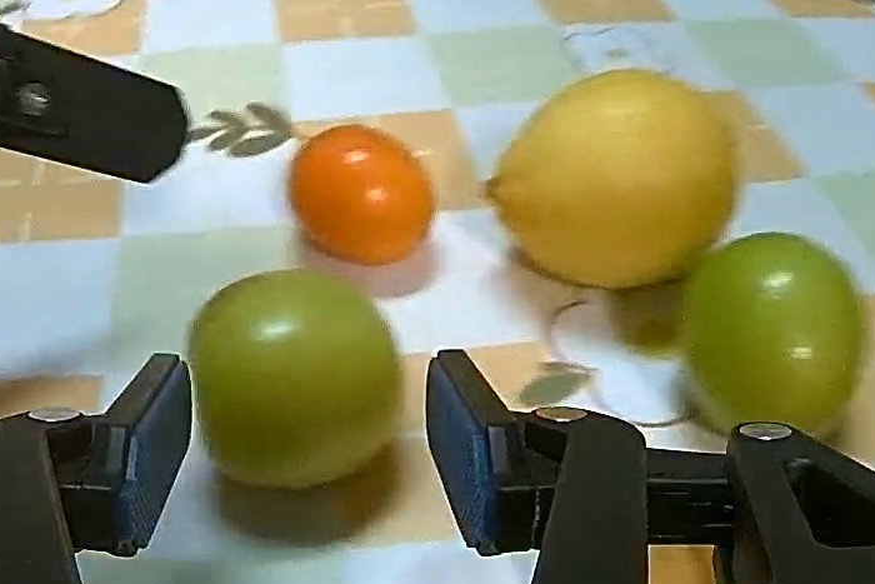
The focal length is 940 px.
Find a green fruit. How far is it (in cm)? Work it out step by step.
Location: (296, 394)
Endpoints: (278, 271), (318, 487)
Size in pixels = √((318 − 278)² + (487 − 271)²) = 220 px
Actual size ≈ 4.5 cm
Distance = focal length × actual size ÷ size in pixels = 940 × 4.5 ÷ 220 = 19.2 cm
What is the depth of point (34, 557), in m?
0.068
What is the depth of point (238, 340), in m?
0.183
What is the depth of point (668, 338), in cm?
22.5
